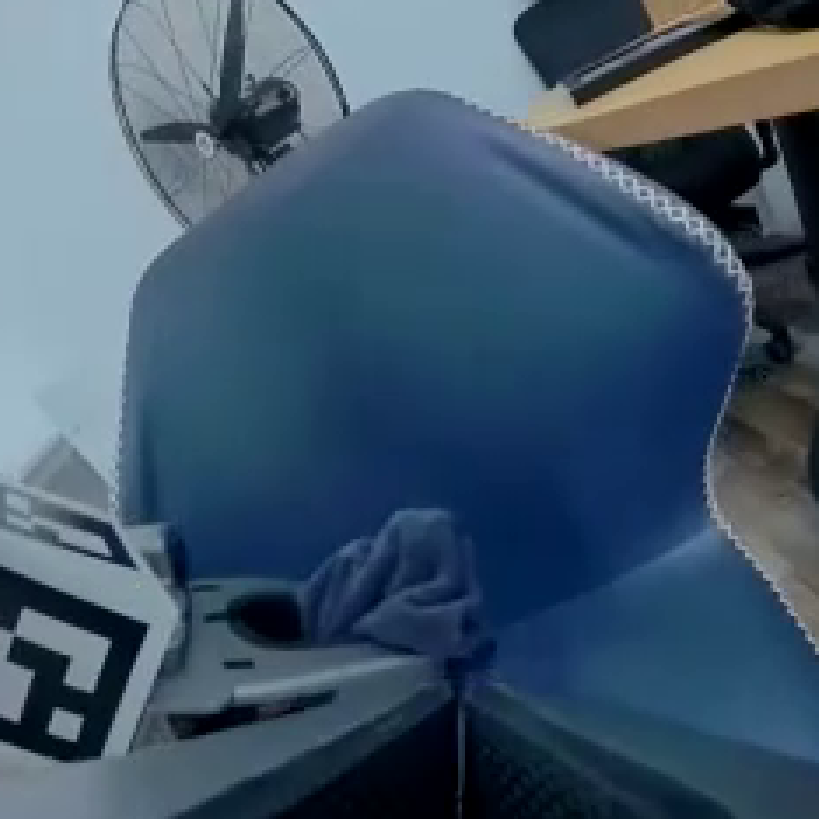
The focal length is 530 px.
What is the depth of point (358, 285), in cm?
31.6
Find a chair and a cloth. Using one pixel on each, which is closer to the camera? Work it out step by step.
Chair: pixel (439, 393), depth ≈ 33.0 cm
Cloth: pixel (393, 575), depth ≈ 21.3 cm
Compare the depths: 21.3 < 33.0
Closer: cloth
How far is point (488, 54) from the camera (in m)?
1.317
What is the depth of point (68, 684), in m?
0.111
